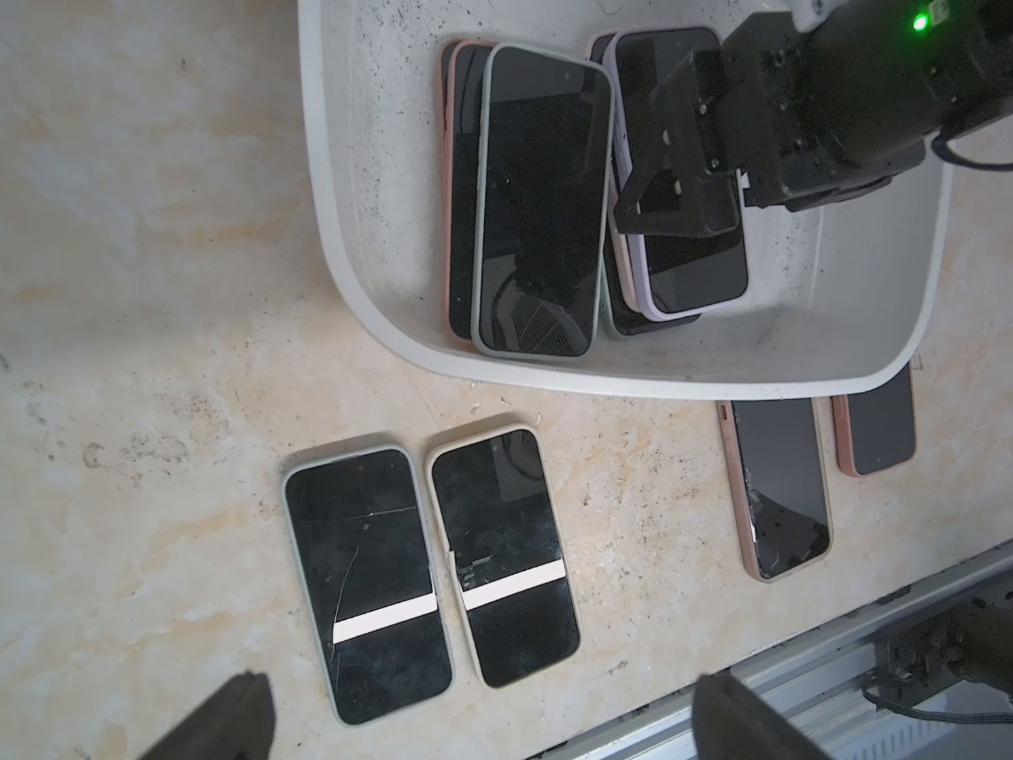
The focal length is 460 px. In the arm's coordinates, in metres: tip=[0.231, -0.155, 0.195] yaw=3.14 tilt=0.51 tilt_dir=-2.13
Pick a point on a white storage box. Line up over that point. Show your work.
White storage box: at (822, 329)
Where the gripper would land: (381, 506)
Gap right in the picture: about 0.296 m
Gap up in the picture: about 0.100 m
Picture right, in the arm's axes = (cos(yaw), sin(yaw)) = (cos(3.14), sin(3.14)) = (-1.000, 0.002)
Picture up, in the arm's axes = (-sin(yaw), cos(yaw)) = (-0.002, -1.000)
Move = gap right * picture right + gap up * picture up = 0.296 * (-1.000, 0.002) + 0.100 * (-0.002, -1.000) = (-0.296, -0.099) m
New position = tip + move = (0.231, -0.155) + (-0.296, -0.099) = (-0.065, -0.254) m
Length of the move = sqrt((-0.296)^2 + (-0.099)^2) = 0.312 m
Already lined up (within 0.02 m)? 0.312 >= 0.02, so no
